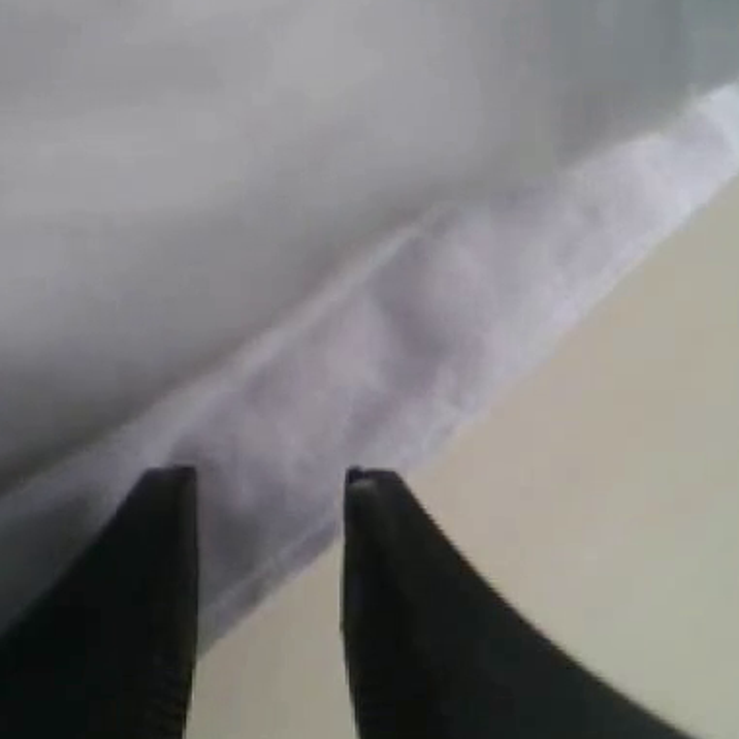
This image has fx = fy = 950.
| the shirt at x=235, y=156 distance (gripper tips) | 53 mm |
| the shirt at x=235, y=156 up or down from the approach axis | up |
